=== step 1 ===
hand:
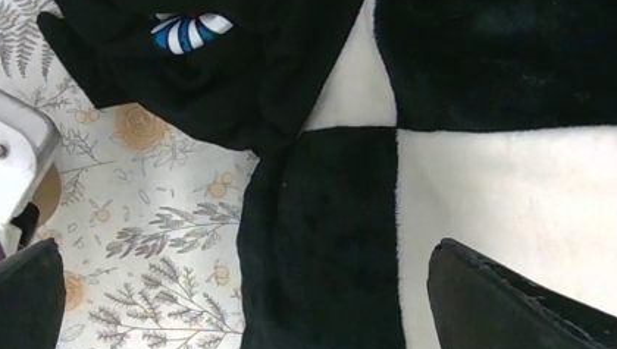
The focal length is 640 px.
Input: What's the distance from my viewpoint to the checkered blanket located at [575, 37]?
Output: From the viewpoint of this photo, the checkered blanket located at [575, 37] is 0.273m away.
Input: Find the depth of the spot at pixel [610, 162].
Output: The spot at pixel [610, 162] lies at roughly 0.274m from the camera.
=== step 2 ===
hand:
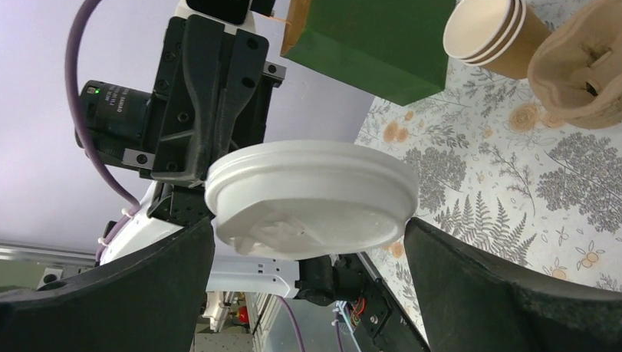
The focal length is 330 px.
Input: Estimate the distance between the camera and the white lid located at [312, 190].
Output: The camera is separated from the white lid located at [312, 190] by 0.107m.
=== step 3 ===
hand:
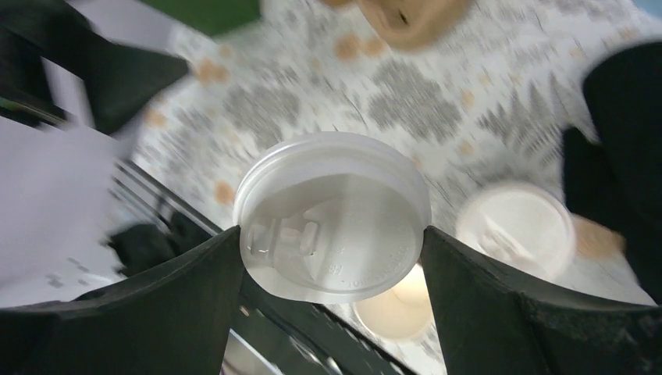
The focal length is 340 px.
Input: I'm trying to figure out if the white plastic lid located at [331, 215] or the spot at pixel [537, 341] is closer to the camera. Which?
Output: Of the white plastic lid located at [331, 215] and the spot at pixel [537, 341], the lower depth value goes to the spot at pixel [537, 341].
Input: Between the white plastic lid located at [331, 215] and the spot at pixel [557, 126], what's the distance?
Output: The actual distance between the white plastic lid located at [331, 215] and the spot at pixel [557, 126] is close to 0.323m.
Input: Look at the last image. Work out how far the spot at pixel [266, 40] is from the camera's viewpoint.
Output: In camera coordinates, the spot at pixel [266, 40] has a depth of 0.515m.
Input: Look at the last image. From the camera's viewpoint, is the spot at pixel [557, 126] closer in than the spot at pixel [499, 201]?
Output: No
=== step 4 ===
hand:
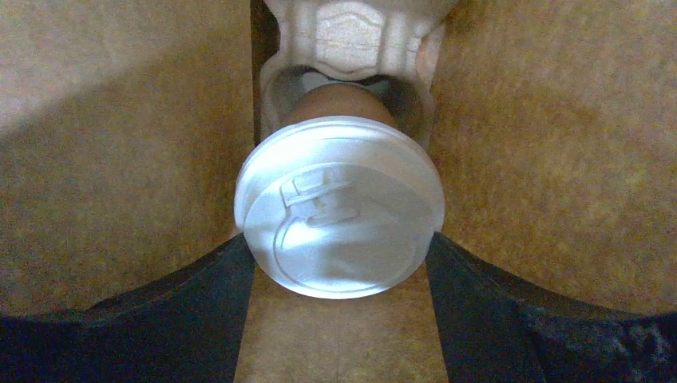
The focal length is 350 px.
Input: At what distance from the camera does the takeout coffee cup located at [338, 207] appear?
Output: The takeout coffee cup located at [338, 207] lies at roughly 0.127m from the camera.
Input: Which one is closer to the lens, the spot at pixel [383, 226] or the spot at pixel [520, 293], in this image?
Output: Depth-wise, of the spot at pixel [383, 226] and the spot at pixel [520, 293], the nearer is the spot at pixel [520, 293].
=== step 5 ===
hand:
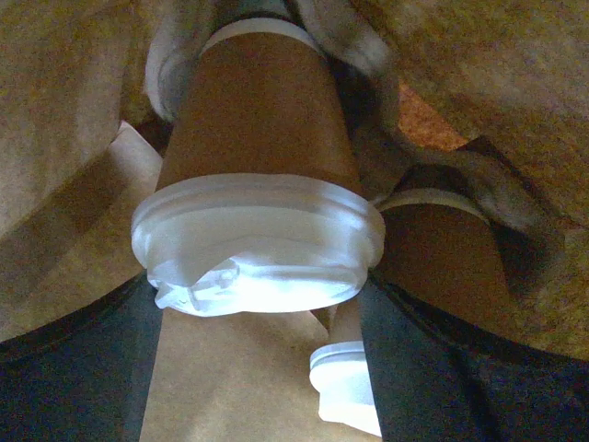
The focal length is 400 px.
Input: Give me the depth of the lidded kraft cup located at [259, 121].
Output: The depth at the lidded kraft cup located at [259, 121] is 0.133m.
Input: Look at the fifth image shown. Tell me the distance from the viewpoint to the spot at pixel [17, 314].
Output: The spot at pixel [17, 314] sits 0.178m from the camera.
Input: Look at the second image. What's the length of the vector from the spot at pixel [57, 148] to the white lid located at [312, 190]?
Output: The Euclidean distance from the spot at pixel [57, 148] to the white lid located at [312, 190] measures 0.785m.
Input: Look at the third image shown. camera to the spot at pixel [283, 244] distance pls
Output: The depth of the spot at pixel [283, 244] is 0.140m.
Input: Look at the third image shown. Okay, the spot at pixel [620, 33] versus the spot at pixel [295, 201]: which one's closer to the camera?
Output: Of the spot at pixel [620, 33] and the spot at pixel [295, 201], the camera is closer to the spot at pixel [295, 201].
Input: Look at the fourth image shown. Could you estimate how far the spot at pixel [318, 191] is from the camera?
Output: Looking through the camera, the spot at pixel [318, 191] is about 0.124m away.
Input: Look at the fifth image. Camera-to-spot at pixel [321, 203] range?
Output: The spot at pixel [321, 203] has a depth from the camera of 0.112m.
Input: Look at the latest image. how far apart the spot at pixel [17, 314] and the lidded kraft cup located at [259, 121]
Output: In the real scene, the spot at pixel [17, 314] and the lidded kraft cup located at [259, 121] are separated by 0.150m, point to point.
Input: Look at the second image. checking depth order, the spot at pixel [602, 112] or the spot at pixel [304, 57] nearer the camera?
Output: Depth-wise, of the spot at pixel [602, 112] and the spot at pixel [304, 57], the nearer is the spot at pixel [602, 112].
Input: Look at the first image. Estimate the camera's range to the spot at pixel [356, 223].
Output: The spot at pixel [356, 223] is at a depth of 0.316m.
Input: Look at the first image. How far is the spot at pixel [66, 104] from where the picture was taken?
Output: Seen from the camera, the spot at pixel [66, 104] lies at a depth of 0.470m.
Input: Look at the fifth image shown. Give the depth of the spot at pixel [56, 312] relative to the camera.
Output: The spot at pixel [56, 312] sits 0.188m from the camera.
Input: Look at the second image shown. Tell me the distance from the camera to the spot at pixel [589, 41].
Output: Measured from the camera, the spot at pixel [589, 41] is 0.326m away.
